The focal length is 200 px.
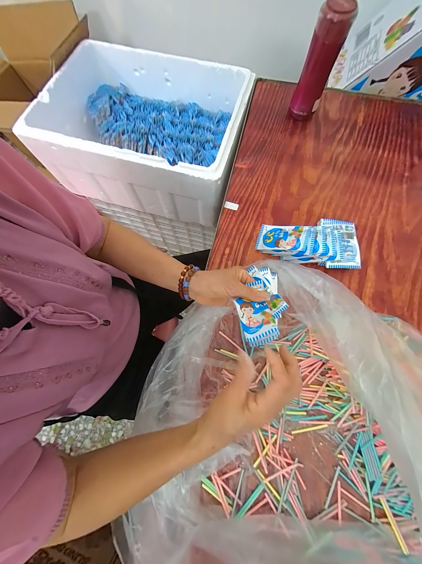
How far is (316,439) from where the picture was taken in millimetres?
340

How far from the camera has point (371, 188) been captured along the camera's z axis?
473 millimetres

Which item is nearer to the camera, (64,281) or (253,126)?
(64,281)

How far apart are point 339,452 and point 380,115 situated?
0.791m

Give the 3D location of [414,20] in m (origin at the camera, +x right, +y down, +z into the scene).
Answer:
(0.472, -0.607, 0.455)

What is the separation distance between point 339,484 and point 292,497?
82mm

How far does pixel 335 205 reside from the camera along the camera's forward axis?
463 mm

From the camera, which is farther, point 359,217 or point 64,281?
point 359,217

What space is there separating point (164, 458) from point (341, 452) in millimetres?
302

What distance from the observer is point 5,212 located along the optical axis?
0.188 m

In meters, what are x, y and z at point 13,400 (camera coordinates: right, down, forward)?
(-0.186, 0.112, 0.185)

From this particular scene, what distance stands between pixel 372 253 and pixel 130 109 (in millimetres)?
878

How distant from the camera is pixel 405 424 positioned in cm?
22.3

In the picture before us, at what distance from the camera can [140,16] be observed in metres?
0.690

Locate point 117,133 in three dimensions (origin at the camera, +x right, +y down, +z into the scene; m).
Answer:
(-0.311, -0.496, 0.655)

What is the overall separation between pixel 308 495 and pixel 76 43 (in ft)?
4.177

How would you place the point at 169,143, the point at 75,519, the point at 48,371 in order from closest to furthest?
1. the point at 48,371
2. the point at 75,519
3. the point at 169,143

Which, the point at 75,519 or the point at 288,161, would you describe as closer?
the point at 75,519

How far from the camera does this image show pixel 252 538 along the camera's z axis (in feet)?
0.964

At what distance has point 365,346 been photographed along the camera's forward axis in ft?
0.896

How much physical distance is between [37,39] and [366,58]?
1184mm

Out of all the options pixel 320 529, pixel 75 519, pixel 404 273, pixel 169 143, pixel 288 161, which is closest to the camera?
pixel 75 519

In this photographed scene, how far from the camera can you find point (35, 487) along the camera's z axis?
0.671ft
